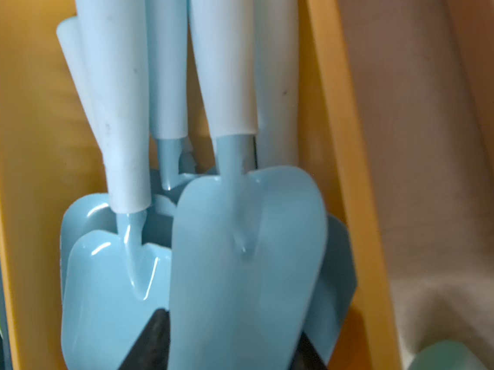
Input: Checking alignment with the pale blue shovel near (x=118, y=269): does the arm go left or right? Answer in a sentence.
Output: For alignment with the pale blue shovel near (x=118, y=269), the direction of travel is left.
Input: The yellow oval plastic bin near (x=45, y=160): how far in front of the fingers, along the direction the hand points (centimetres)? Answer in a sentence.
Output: Along where the gripper points, the separation between its tips and the yellow oval plastic bin near (x=45, y=160) is 8.4cm.
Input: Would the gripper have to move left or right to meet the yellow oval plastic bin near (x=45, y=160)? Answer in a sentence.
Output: In this image, the yellow oval plastic bin near (x=45, y=160) sits on the gripper's left.
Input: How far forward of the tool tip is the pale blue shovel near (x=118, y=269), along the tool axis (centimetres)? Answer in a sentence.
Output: The axial distance from the jaws to the pale blue shovel near (x=118, y=269) is 4.3cm.
